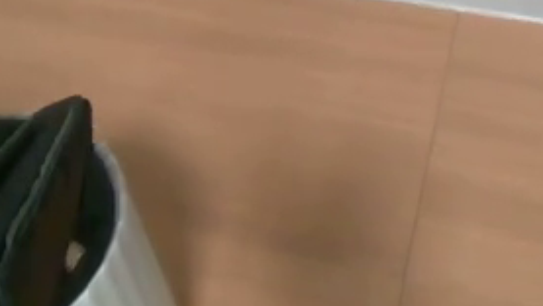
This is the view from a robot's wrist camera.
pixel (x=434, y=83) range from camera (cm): 65.9
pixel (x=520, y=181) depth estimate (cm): 57.8
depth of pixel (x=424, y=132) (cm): 62.6
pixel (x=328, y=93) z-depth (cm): 66.4
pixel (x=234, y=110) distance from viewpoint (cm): 65.6
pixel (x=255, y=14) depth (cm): 73.1
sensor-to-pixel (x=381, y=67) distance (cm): 67.8
